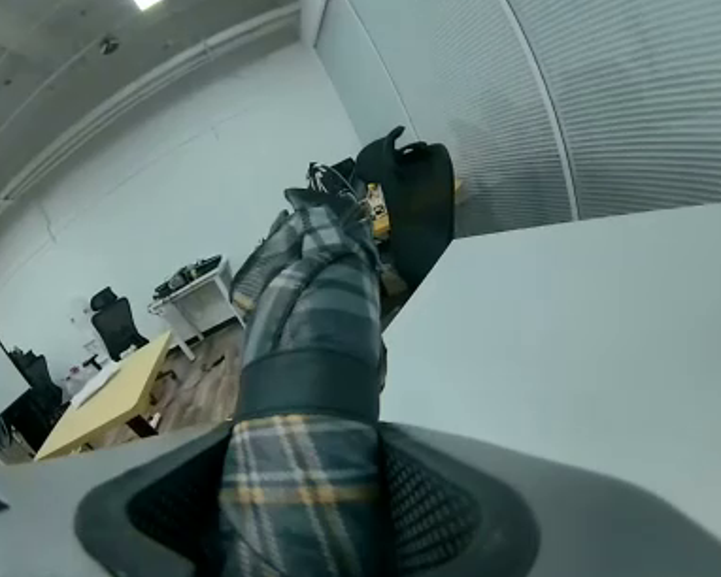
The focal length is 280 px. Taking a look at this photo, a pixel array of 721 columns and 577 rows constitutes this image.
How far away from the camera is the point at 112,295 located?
85.67 inches

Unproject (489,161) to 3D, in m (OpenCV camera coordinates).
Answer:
(0.667, -0.630, 1.342)

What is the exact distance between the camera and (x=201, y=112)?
2355mm

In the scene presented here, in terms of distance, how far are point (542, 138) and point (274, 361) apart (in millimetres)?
1332

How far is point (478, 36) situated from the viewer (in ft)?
3.060

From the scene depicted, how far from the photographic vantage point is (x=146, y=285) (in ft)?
8.636

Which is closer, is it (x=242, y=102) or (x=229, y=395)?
(x=229, y=395)

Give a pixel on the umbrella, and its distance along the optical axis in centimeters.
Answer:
(312,336), 8.8 centimeters

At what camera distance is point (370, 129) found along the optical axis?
2.337 m

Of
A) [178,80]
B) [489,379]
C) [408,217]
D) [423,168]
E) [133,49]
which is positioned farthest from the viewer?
[178,80]

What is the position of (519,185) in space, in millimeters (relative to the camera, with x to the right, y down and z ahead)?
(759, -470, 1246)

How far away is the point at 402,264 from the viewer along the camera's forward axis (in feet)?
3.803

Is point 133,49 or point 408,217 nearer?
point 408,217

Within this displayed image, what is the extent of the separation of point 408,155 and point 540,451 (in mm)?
854

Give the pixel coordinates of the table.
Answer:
[650,336]

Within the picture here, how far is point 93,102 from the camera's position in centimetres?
184.0

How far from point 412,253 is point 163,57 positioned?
10.623ft

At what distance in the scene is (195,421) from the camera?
1695mm

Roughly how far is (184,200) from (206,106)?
3.407ft
